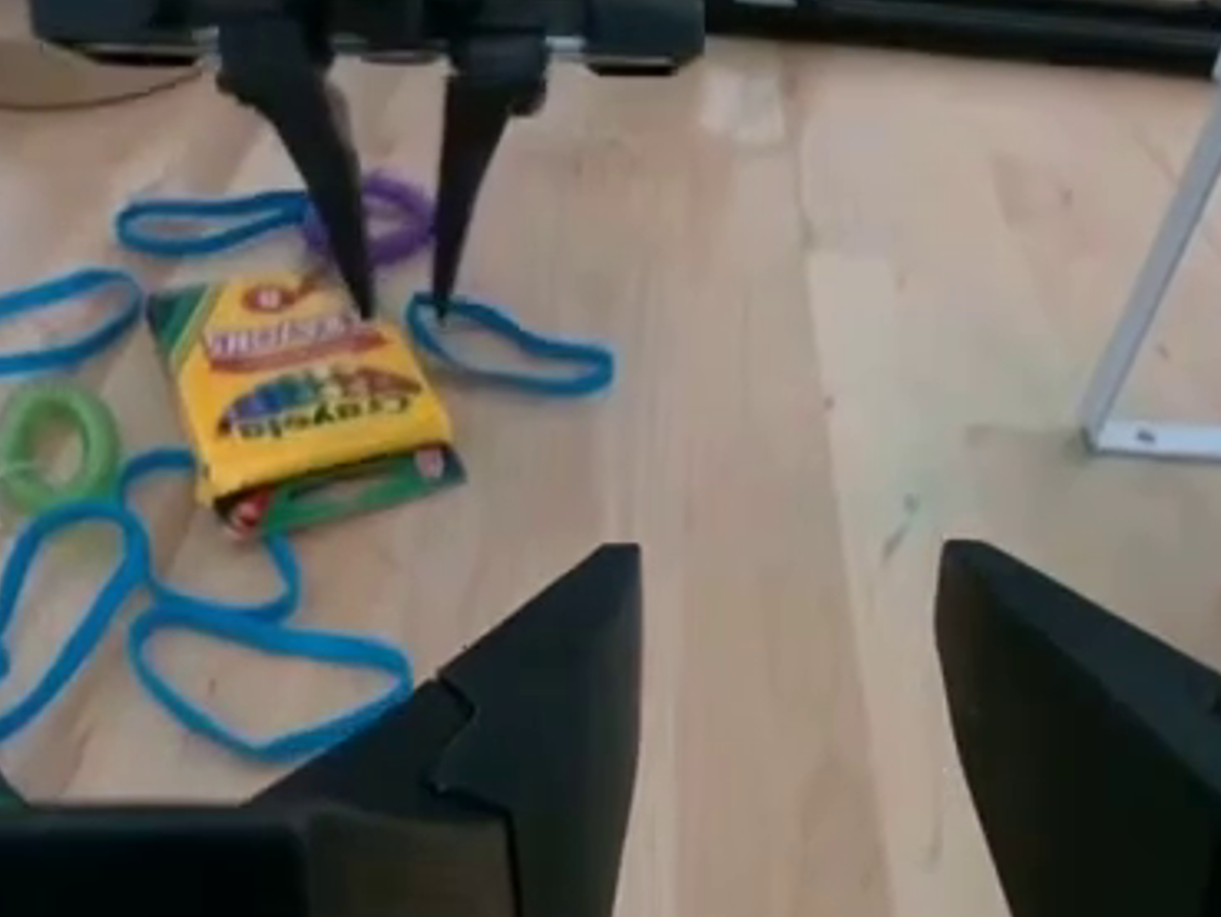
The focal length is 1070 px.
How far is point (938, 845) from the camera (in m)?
0.25
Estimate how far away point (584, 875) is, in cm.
7.6
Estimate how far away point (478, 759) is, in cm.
6.3
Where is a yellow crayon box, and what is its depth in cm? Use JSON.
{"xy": [316, 418], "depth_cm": 31.0}
